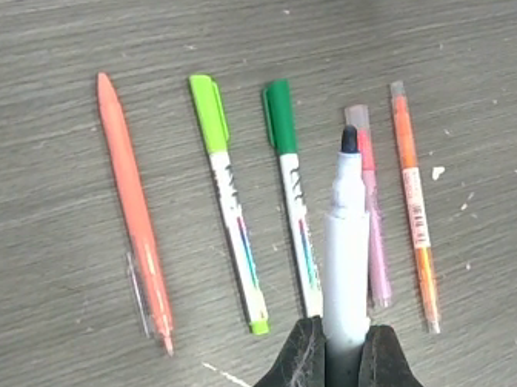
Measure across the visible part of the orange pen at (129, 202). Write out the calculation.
Real span ≈ 13.8 cm
Edge pixels: (100, 72), (161, 339)
Span in the image = sqrt((161 - 100)^2 + (339 - 72)^2) = 274 px
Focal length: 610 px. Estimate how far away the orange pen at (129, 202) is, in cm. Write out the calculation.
Depth = focal length * real span / span in the image = 610 * 13.8 / 274 = 30.7 cm
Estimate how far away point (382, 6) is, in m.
0.370
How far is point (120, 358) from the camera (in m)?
0.303
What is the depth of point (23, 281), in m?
0.288
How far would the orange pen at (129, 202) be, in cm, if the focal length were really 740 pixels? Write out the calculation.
Depth = focal length * real span / span in the image = 740 * 13.8 / 274 = 37.3 cm
